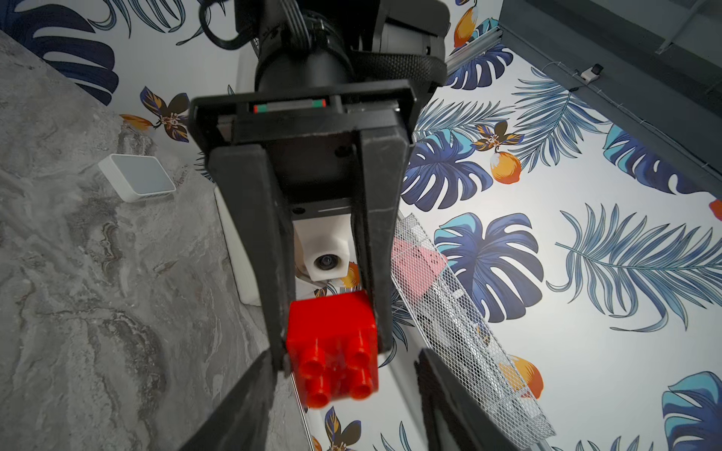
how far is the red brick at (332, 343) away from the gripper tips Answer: About 11 mm.
